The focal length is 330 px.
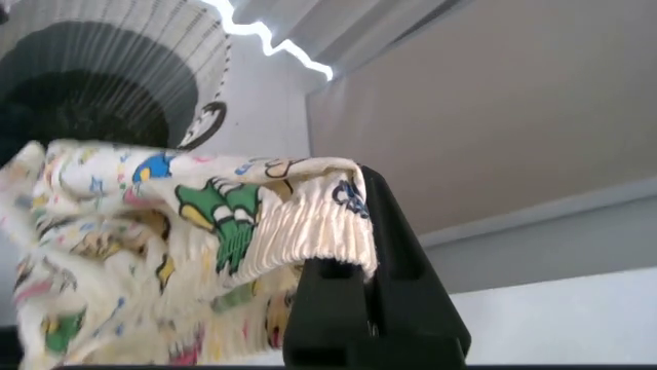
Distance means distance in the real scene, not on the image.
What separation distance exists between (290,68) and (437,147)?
0.811 meters

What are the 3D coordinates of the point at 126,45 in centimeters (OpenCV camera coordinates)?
(-45.0, -31.1, 74.0)

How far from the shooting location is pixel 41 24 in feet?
1.860

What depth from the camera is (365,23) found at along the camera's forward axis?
1.487 meters

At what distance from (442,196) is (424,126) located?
0.256 metres

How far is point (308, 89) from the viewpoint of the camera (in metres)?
1.579

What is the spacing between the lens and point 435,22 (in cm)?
118.9

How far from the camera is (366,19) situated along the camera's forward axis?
1.471 metres

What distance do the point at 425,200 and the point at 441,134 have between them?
0.741 ft

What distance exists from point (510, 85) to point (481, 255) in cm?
50.6

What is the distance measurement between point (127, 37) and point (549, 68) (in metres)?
1.080

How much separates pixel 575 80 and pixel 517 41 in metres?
0.213

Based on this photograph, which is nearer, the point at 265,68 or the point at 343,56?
the point at 265,68

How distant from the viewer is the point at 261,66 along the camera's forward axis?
55.25 inches

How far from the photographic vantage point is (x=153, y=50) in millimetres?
761

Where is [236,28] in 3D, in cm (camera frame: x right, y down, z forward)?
(-37.1, -64.4, 136.6)

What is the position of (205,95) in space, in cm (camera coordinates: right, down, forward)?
(-26.9, -19.8, 73.9)

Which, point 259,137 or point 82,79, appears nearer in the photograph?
point 82,79

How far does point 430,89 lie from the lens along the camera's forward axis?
114.8 centimetres

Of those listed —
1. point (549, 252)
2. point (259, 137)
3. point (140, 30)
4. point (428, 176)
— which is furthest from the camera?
point (259, 137)

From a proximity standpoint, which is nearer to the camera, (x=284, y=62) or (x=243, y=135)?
(x=243, y=135)

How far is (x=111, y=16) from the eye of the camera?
25.85 inches

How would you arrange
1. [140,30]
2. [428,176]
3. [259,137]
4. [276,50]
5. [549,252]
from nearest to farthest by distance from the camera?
[140,30] → [549,252] → [428,176] → [259,137] → [276,50]
